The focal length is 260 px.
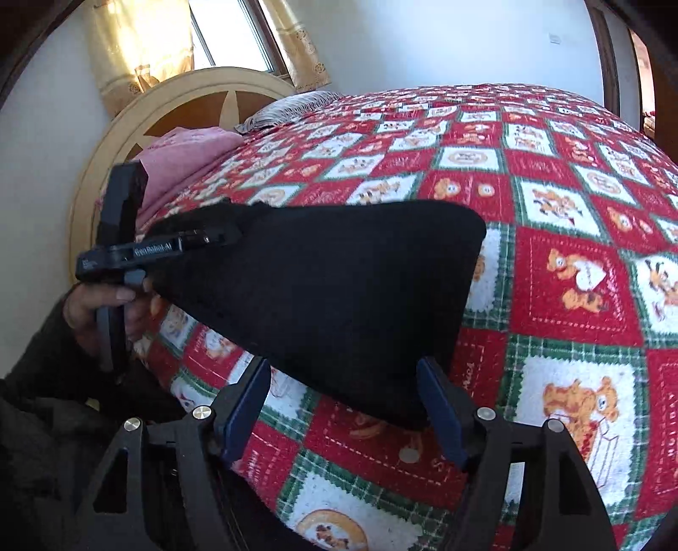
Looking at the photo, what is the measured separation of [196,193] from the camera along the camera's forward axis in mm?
571

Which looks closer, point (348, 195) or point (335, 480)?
point (335, 480)

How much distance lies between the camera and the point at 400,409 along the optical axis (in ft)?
0.38

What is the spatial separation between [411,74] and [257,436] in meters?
2.52

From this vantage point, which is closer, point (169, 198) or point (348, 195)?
point (348, 195)

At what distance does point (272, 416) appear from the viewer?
0.15 metres

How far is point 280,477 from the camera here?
4.92 inches

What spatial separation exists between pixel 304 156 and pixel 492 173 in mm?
347

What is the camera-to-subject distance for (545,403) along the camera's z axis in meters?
0.09

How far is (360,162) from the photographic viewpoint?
362 mm

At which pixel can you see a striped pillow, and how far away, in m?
(293,106), 1.123 m

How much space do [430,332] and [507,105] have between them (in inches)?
26.87

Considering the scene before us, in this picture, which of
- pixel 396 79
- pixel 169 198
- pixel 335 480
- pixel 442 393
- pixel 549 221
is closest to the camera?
pixel 442 393

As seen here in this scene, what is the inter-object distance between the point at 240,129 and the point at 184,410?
1.54m

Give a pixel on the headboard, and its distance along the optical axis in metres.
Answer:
[178, 106], 0.869 metres

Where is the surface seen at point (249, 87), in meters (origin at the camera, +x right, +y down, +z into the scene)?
(-0.568, -1.260, 1.164)

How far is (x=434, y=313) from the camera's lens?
0.14m

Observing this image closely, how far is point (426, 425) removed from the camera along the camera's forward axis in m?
0.11

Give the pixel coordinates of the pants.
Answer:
(339, 288)

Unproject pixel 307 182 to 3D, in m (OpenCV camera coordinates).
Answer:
(-0.051, -0.161, 0.358)
